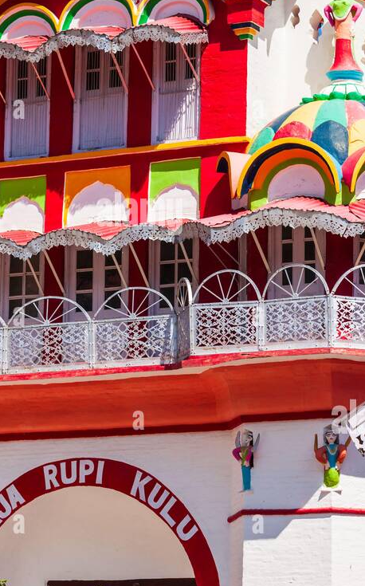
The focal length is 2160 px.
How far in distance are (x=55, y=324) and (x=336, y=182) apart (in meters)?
5.63

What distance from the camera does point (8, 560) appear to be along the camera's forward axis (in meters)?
39.5

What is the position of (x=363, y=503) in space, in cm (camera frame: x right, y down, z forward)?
(295, 344, 3542)

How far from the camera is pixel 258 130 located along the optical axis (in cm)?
3855

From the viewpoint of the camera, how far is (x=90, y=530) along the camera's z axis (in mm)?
39691

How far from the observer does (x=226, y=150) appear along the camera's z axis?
38075 millimetres

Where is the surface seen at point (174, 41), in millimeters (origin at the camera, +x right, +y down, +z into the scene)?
(-134, -4467, 38175)

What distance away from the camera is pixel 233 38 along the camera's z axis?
126 feet

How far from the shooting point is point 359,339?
3556 cm

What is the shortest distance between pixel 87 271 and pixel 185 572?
18.7ft

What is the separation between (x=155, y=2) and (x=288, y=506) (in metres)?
9.72

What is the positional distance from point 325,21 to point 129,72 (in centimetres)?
372

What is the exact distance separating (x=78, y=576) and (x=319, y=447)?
6.44 metres

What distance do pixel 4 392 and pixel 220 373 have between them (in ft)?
14.6

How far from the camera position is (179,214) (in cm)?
3830

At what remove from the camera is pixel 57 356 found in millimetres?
37930

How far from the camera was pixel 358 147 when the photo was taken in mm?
36963

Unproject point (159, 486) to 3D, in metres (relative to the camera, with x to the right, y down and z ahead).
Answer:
(-0.39, 3.36, 37.45)
